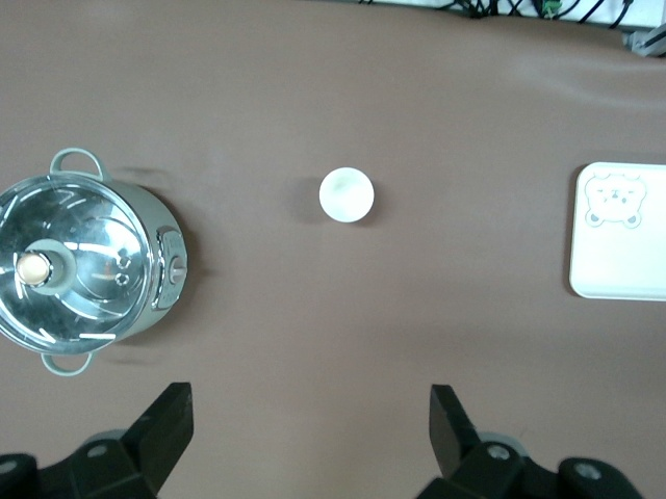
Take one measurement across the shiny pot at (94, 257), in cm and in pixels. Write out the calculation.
True span ≈ 24.4 cm
Edges: (20, 182), (131, 334)
Span in pixels = √((131 - 20)² + (334 - 182)²) = 188 px
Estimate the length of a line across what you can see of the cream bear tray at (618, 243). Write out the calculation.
True span ≈ 22.3 cm
Edges: (618, 163), (618, 298)
Span in pixels = 298 - 163 = 135 px
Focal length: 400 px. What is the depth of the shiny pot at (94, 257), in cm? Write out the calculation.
Depth = focal length × true span / span in pixels = 400 × 24.4 / 188 = 51.9 cm
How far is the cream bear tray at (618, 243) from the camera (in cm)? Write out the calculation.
Depth = focal length × true span / span in pixels = 400 × 22.3 / 135 = 66.1 cm
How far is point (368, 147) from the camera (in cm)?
65.5
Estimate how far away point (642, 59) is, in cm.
64.9
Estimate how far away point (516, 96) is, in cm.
65.1
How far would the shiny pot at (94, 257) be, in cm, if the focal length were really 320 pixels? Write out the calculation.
Depth = focal length × true span / span in pixels = 320 × 24.4 / 188 = 41.5 cm
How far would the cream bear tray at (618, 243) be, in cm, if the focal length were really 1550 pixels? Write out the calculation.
Depth = focal length × true span / span in pixels = 1550 × 22.3 / 135 = 256.0 cm
